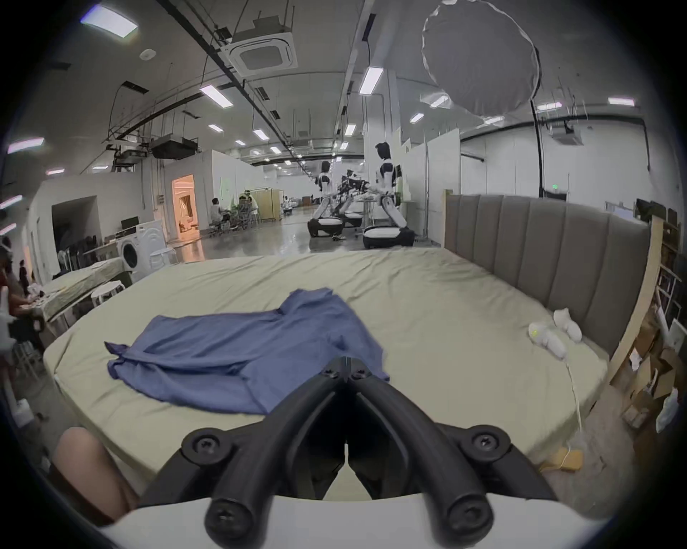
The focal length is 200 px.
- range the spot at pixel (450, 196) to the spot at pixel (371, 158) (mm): 5614
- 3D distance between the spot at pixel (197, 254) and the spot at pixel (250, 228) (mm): 2932
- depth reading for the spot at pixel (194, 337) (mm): 415
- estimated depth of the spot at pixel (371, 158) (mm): 5678
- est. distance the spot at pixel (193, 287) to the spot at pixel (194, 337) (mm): 429
